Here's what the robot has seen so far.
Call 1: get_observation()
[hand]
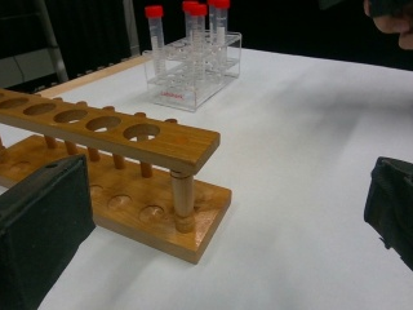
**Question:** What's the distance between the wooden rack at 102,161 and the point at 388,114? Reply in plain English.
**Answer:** The distance is about 355 millimeters.

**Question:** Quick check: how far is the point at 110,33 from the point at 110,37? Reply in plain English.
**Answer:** My estimate is 32 millimeters.

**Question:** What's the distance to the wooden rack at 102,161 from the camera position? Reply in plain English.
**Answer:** 268 millimeters.

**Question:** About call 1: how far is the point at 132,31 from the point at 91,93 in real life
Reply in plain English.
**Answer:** It comes to 2572 millimeters.

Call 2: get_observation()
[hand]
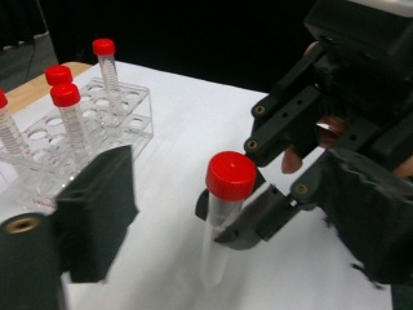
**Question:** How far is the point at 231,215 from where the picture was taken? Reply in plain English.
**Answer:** That's 131 millimeters.

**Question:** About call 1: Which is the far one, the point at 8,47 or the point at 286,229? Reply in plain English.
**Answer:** The point at 8,47 sits farther back.

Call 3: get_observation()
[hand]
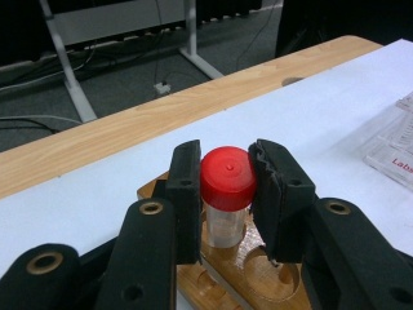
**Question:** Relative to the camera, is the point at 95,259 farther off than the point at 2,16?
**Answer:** Nope

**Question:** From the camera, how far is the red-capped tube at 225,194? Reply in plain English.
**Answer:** The camera is 80 millimeters from the red-capped tube at 225,194.

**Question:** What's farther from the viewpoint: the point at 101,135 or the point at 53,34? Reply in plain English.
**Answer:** That would be the point at 53,34.

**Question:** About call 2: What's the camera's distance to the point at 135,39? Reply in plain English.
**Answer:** It's about 1230 millimeters away.

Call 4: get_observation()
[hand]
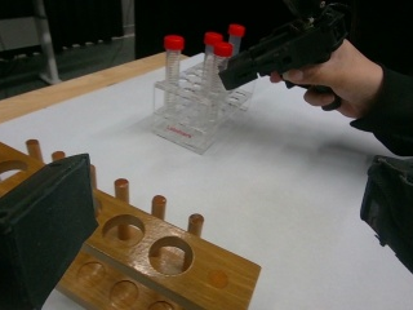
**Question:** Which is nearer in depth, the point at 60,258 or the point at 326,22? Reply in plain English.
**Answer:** It's the point at 60,258.

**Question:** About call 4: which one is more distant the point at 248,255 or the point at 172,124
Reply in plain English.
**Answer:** The point at 172,124 is farther.

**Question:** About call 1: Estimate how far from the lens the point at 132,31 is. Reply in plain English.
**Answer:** Roughly 2712 millimeters.

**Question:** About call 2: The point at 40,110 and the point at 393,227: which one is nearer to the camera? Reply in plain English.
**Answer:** Going with the point at 393,227.

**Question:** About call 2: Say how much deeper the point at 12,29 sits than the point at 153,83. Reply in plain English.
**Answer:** Around 1537 millimeters deeper.

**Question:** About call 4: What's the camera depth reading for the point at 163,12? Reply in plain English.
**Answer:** Maybe 1427 millimeters.

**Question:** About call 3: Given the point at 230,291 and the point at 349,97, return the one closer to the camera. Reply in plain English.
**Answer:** It's the point at 230,291.

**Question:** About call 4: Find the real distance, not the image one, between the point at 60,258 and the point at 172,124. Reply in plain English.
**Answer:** About 297 millimeters, straight-line.

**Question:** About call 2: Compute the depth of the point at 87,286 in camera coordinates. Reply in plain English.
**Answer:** I'd say 229 millimeters.

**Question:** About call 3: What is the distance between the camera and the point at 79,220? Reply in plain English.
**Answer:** The camera is 233 millimeters from the point at 79,220.

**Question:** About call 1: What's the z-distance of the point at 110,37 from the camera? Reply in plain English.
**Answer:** 2452 millimeters from the camera.

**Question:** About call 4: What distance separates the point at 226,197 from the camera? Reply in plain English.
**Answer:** The camera is 306 millimeters from the point at 226,197.

